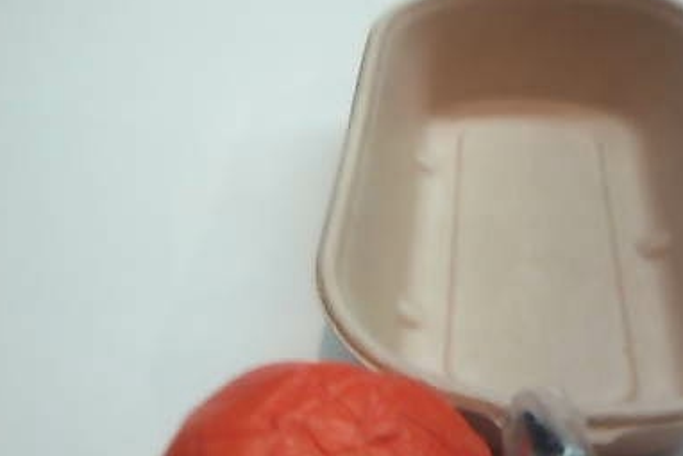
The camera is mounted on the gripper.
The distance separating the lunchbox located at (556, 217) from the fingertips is 205 mm.
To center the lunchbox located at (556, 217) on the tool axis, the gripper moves 100 mm to the right and 91 mm down.
